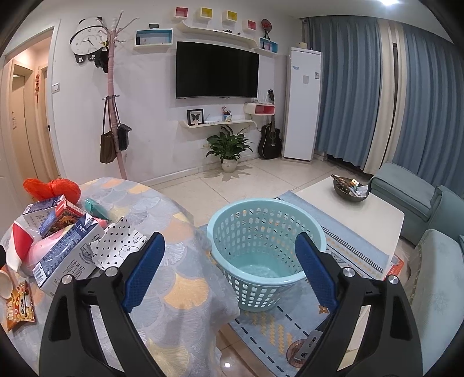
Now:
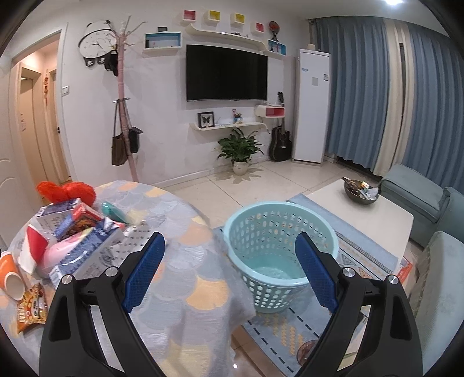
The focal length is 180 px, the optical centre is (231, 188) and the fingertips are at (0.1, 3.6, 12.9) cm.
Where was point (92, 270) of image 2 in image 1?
[73, 266]
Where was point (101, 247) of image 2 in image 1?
[81, 244]
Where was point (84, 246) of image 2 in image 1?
[65, 243]
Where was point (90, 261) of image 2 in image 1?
[70, 257]
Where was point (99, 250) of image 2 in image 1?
[78, 247]
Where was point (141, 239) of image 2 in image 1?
[121, 235]
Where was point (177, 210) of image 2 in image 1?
[159, 207]
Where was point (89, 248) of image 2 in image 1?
[69, 244]
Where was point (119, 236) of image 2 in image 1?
[98, 232]
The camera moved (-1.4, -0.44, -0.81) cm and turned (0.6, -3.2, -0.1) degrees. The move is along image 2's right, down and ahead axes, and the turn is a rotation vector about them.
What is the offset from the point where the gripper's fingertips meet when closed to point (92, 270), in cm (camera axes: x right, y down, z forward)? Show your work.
Match in image 1: (73, 266)
Lens distortion: too large to triangulate
Depth ≈ 14.4 cm
Right of the camera ≈ -16.1 cm
Down from the camera ≈ 9.4 cm
Offset = (right, down, depth) - fingertips = (-16.1, 9.4, 14.4) - (0.1, 3.6, 12.9) = (-16.2, 5.8, 1.5) cm
Between the fingers? no
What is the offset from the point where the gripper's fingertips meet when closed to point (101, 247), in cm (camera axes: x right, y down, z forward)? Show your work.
Match in image 1: (81, 244)
Lens distortion: too large to triangulate
Depth ≈ 16.1 cm
Right of the camera ≈ -15.3 cm
Down from the camera ≈ 6.9 cm
Offset = (right, down, depth) - fingertips = (-15.3, 6.9, 16.1) - (0.1, 3.6, 12.9) = (-15.4, 3.3, 3.2) cm
Between the fingers? no
